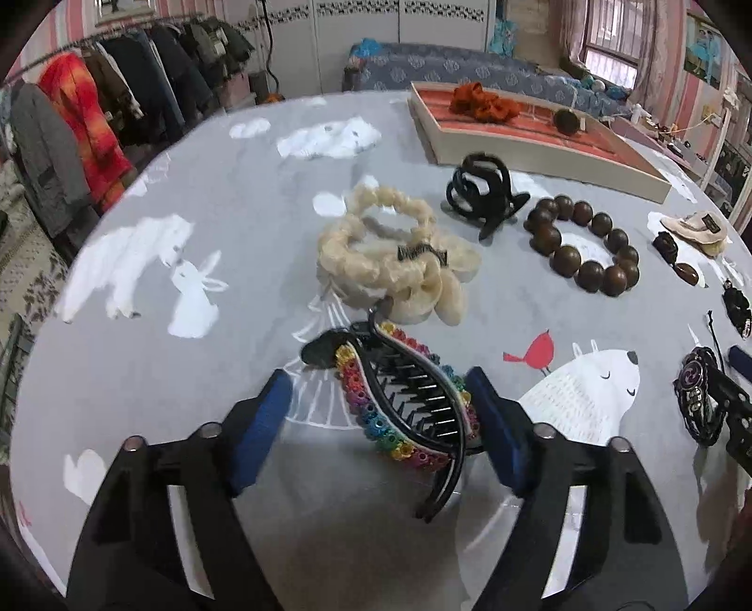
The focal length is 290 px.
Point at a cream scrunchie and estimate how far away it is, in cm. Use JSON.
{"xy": [421, 287], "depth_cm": 13.5}
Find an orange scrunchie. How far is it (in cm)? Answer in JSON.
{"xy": [476, 102], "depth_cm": 30.3}
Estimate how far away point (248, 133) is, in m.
0.308
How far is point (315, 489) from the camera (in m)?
0.094
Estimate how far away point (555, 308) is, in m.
0.141
